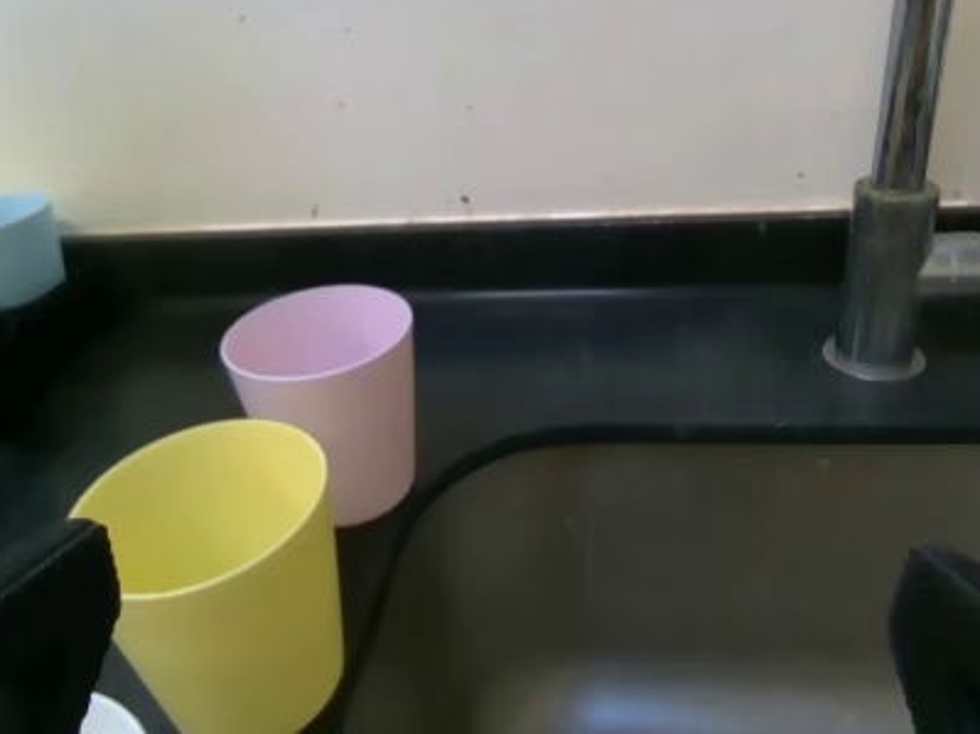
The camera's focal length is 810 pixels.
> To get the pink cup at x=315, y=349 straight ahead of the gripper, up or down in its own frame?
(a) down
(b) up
a
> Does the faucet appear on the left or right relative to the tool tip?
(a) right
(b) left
a
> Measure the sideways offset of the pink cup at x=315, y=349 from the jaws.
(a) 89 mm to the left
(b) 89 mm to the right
a
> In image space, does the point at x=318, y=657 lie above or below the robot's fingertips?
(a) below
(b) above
a
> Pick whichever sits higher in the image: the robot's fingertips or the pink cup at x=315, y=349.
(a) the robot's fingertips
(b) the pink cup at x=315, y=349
b
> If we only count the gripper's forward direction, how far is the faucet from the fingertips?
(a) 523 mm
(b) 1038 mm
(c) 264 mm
c
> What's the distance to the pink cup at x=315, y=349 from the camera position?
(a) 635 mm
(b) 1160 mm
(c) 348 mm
c
